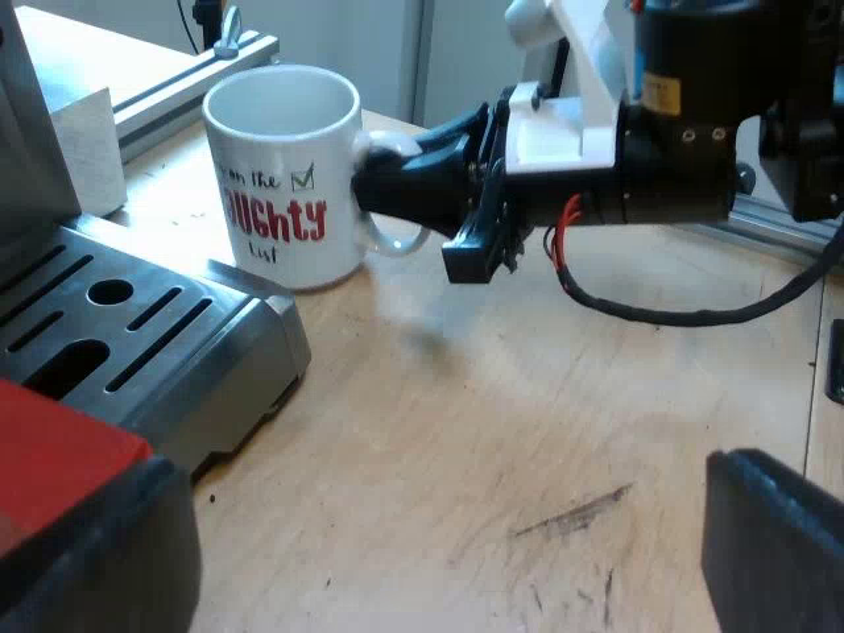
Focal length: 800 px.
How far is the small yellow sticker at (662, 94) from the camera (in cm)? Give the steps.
Actual size ≈ 1.5 cm
Edge pixels: (643, 91), (679, 98)
Size in the image = √((679 - 643)² + (98 - 91)²) = 37 px
Depth = focal length · actual size / size in the image = 800 · 1.5 / 37 = 32.4 cm
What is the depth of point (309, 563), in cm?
32.5
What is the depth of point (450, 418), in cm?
39.6
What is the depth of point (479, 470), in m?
0.373
